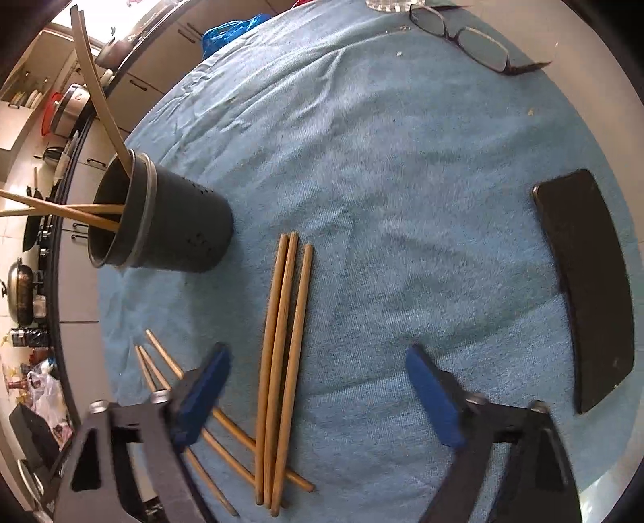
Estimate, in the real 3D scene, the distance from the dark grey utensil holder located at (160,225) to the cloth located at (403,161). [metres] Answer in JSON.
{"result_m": 0.161}
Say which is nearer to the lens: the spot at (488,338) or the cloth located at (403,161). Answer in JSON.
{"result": "spot at (488,338)"}
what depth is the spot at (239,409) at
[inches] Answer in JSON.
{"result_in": 7.1}
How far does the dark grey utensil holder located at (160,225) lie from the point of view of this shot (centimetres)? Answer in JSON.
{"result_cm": 12.8}
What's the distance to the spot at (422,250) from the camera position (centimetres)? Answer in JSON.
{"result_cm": 13.8}
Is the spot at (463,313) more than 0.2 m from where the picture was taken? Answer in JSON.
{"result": false}
